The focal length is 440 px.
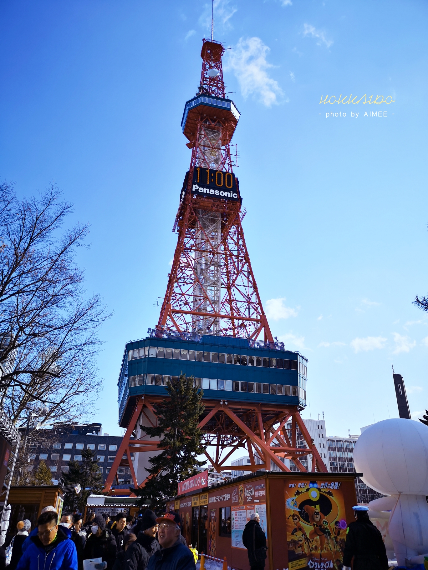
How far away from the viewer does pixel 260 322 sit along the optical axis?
57.8 m

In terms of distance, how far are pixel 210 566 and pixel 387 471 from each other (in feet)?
23.8

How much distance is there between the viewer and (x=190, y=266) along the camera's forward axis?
60906 millimetres

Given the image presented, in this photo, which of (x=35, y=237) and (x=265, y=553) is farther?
(x=35, y=237)

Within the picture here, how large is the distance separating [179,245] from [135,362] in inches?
744

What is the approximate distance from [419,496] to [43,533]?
14.1 metres

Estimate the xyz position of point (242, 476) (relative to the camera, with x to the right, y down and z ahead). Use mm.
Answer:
(1015, 6732, 15258)

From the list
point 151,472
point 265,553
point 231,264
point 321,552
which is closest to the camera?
point 265,553

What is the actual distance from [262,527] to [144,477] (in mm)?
43317

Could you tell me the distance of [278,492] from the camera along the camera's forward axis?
44.8ft

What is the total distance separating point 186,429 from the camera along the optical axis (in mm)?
32438

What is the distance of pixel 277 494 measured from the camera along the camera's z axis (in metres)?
13.6

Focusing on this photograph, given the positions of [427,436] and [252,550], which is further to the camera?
[427,436]

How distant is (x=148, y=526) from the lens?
20.7 feet

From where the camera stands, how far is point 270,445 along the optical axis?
52.0 m

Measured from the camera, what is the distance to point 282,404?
172 feet

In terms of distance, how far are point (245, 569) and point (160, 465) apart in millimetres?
18658

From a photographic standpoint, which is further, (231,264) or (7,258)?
(231,264)

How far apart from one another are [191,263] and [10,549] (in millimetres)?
52645

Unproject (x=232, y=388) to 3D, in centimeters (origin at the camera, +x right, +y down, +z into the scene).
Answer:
(222, 1223, 5112)

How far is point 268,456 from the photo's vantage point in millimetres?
49438

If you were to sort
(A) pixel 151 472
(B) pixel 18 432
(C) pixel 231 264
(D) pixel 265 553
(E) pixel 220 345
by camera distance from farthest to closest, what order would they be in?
(C) pixel 231 264 > (E) pixel 220 345 > (A) pixel 151 472 > (B) pixel 18 432 > (D) pixel 265 553

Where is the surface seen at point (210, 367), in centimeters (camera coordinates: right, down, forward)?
(-46, 975, 5125)
